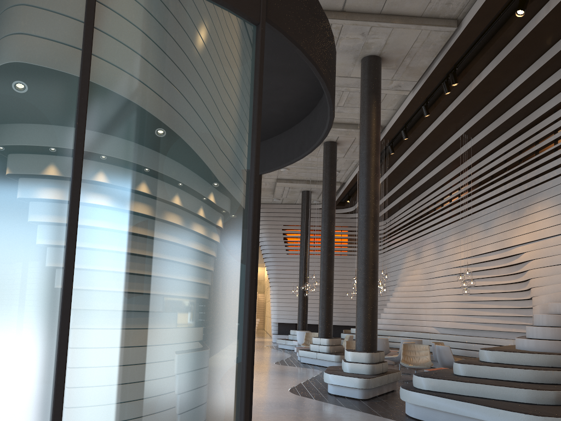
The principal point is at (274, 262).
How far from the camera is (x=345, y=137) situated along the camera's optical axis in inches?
505

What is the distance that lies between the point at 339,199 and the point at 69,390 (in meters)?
18.6

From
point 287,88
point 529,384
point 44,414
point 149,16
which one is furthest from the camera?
point 529,384

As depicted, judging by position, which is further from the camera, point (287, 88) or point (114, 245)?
point (287, 88)

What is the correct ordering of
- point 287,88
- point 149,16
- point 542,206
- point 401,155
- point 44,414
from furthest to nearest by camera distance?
point 401,155 → point 542,206 → point 287,88 → point 149,16 → point 44,414

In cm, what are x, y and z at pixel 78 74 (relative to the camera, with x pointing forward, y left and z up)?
(144, 59, 56)

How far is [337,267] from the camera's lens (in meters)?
21.0

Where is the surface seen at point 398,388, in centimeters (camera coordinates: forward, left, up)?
(897, -230, -234)

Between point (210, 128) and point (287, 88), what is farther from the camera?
point (287, 88)

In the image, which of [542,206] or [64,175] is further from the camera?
[542,206]

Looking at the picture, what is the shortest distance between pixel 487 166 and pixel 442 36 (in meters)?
4.33

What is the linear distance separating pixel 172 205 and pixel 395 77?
9.09m

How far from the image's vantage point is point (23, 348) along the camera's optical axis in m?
1.33

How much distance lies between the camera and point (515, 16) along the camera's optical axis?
7479mm

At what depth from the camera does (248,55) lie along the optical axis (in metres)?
1.81

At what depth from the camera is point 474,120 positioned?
10555 mm

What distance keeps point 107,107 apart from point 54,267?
1.68 feet

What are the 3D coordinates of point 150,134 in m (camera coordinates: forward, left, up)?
(1.54, 0.40, 0.41)

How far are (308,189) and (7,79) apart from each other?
17.2m

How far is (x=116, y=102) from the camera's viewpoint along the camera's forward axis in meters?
1.49

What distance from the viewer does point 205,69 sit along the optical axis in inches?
65.7

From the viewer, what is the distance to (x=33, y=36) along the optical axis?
1.40m

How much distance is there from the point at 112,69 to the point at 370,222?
7259 millimetres
